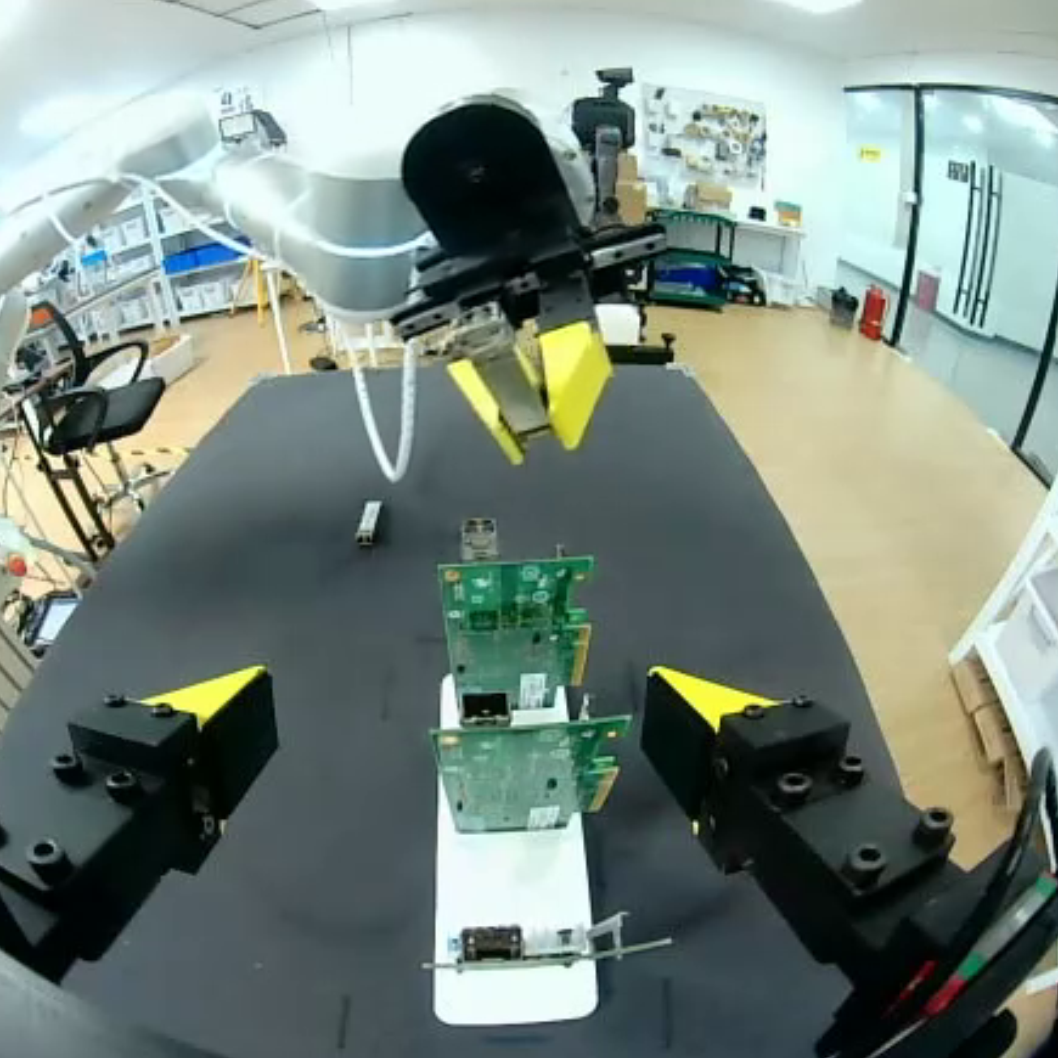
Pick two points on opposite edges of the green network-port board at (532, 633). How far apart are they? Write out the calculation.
True span ≈ 6.9 cm
Edge pixels: (445, 639), (590, 630)
Apparent span = √((590 − 445)² + (639 − 630)²) = 145 px
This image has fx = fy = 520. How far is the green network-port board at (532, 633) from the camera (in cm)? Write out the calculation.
Depth = focal length × true span / apparent span = 520 × 6.9 / 145 = 24.7 cm
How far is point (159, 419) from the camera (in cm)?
246.6
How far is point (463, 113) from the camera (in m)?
0.169
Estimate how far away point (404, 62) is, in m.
2.604
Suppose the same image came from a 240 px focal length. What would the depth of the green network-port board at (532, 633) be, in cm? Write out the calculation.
Depth = focal length × true span / apparent span = 240 × 6.9 / 145 = 11.4 cm
